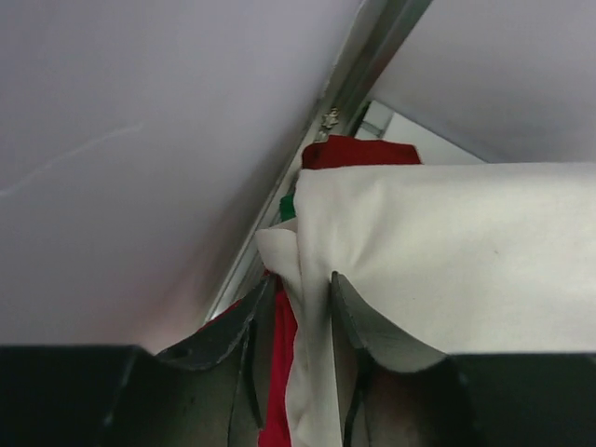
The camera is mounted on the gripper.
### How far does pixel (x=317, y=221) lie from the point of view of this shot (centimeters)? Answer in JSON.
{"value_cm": 15.8}

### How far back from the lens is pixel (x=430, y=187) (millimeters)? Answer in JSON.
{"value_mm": 174}

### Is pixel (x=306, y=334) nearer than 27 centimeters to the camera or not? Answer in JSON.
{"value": true}

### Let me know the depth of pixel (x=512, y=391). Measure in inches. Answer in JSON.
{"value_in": 1.2}

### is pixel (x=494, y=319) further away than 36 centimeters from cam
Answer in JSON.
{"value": false}

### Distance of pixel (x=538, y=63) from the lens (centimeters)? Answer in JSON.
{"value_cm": 24.5}

